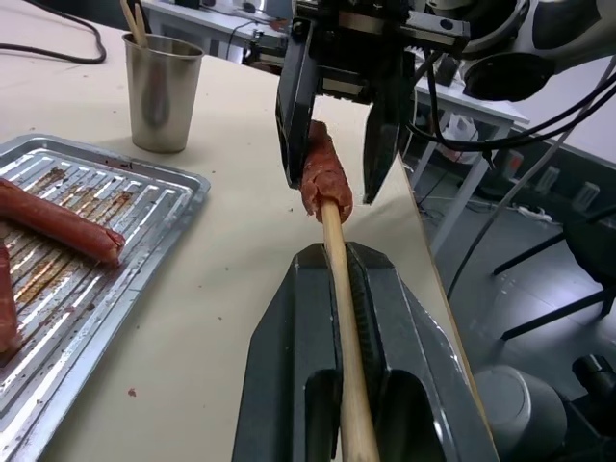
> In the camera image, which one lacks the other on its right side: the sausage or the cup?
The sausage
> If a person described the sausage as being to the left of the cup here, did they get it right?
No
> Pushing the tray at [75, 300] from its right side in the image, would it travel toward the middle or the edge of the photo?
The edge
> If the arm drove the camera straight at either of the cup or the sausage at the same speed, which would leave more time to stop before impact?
The cup
